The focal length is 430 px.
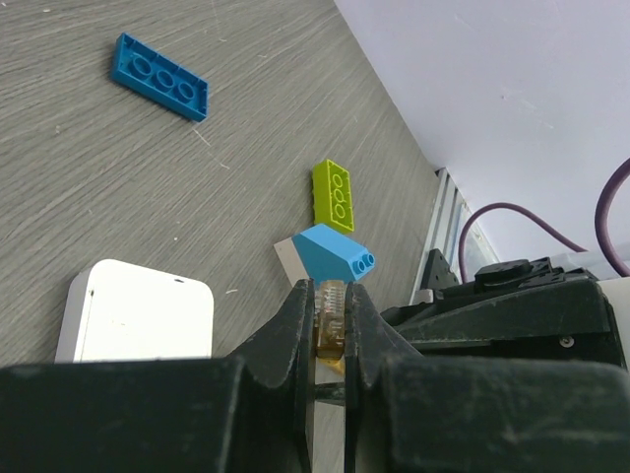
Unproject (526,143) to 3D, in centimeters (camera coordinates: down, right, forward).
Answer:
(-14.3, 32.4, 63.5)

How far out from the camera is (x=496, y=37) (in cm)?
56.6

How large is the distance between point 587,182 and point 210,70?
1.926ft

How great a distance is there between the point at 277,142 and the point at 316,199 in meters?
0.061

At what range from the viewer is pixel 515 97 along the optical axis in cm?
60.2

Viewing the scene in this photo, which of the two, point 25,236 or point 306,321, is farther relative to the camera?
point 25,236

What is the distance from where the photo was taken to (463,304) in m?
0.203

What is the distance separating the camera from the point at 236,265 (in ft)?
0.980

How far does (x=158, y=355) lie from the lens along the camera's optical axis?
0.211 metres

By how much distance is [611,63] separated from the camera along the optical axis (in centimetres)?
53.8

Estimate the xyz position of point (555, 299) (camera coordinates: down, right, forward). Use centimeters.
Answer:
(2.6, 10.1, 17.3)

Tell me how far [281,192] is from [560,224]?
0.550m

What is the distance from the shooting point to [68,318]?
0.201 m

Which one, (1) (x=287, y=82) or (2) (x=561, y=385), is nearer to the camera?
(2) (x=561, y=385)

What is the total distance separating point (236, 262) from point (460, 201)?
1.723 feet

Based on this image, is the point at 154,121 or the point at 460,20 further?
the point at 460,20

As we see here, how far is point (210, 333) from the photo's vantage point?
23.7 centimetres
